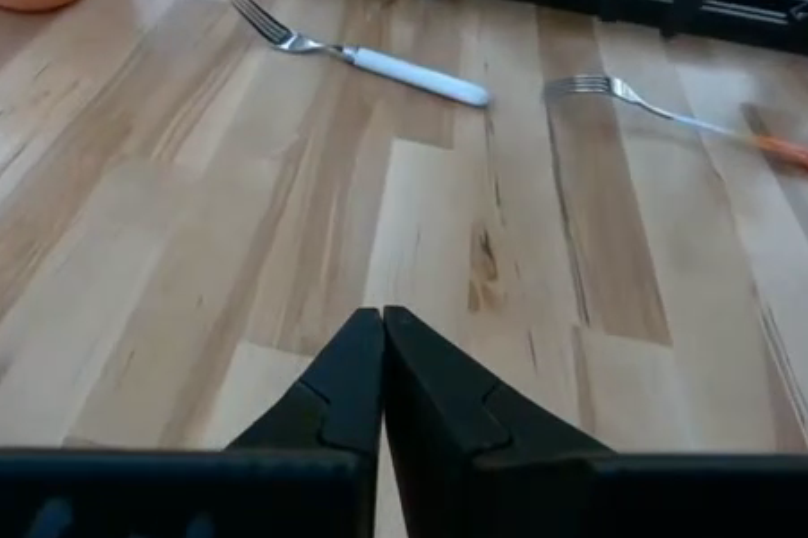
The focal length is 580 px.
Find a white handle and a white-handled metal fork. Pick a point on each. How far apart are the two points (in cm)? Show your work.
White handle: pixel (384, 65), depth ≈ 35.4 cm
White-handled metal fork: pixel (291, 42), depth ≈ 37.2 cm
Offset in the image plane ≈ 6.2 cm
Depth offset = 37.2 - 35.4 = 1.8 cm
Total distance = √(offset in the image plane² + depth offset²) = √(6.2² + 1.8²) = 6.5 cm
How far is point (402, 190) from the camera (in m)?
0.290
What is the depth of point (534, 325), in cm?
24.3
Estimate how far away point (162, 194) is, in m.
0.272
